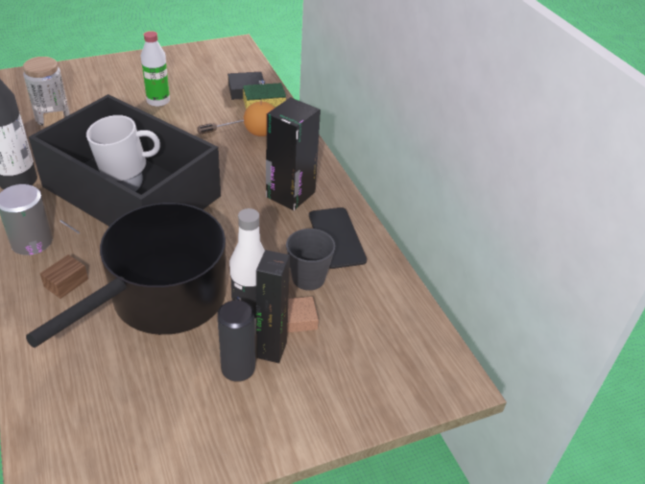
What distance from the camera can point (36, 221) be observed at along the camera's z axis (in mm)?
1187

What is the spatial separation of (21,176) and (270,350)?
65.0 cm

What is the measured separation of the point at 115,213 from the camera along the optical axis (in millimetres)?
1251

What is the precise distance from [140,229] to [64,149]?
12.34 inches

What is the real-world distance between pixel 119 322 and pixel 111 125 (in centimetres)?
40.0

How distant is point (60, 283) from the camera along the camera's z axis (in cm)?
113.8

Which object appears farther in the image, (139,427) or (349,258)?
(349,258)

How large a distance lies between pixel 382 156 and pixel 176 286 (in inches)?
30.17

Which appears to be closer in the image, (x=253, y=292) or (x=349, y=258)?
(x=253, y=292)

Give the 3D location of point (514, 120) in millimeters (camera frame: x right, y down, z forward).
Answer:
(316, -200, 1151)

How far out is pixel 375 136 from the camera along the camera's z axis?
5.470 feet

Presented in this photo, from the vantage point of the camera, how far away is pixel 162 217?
1.19m

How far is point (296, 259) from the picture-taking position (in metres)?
1.15

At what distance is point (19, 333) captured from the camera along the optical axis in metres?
1.10

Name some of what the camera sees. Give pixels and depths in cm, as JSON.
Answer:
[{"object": "can", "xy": [24, 219], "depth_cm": 116.7}, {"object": "cup", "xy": [311, 251], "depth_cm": 122.2}, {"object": "sponge", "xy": [264, 94], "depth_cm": 159.5}, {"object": "mug", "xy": [122, 153], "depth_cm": 125.0}]

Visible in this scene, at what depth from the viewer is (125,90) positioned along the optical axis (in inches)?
64.99

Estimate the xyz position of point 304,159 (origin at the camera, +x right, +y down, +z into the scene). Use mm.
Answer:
(-34, -155, 1303)

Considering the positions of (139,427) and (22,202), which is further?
(22,202)
